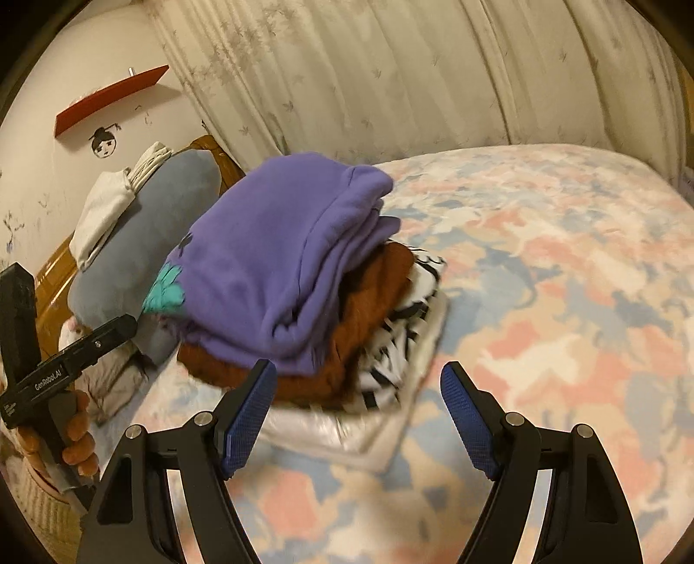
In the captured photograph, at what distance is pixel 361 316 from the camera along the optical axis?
26.9 centimetres

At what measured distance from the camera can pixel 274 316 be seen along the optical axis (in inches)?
9.06

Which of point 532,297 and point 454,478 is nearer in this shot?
point 454,478

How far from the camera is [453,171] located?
0.908 meters

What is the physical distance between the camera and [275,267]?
24.7cm

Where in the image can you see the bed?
[564, 269]

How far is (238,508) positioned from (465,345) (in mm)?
454

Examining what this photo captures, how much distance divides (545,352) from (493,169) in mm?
780

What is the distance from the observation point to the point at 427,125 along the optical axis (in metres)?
1.079

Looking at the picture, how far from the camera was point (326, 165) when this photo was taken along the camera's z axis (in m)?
0.316

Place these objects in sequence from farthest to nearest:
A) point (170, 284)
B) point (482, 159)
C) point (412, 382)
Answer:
point (482, 159) → point (412, 382) → point (170, 284)

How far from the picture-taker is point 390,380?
0.268 meters

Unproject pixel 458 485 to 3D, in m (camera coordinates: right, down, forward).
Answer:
(0.142, 0.244, 0.252)

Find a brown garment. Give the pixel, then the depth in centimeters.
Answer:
(369, 313), 27.1 centimeters

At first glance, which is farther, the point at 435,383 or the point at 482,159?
the point at 482,159

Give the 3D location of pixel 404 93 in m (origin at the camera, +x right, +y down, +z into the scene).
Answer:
(0.278, -0.929, 0.998)

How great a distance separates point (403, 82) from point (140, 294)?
4.635ft

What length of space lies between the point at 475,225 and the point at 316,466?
63.3 cm

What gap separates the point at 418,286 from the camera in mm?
330
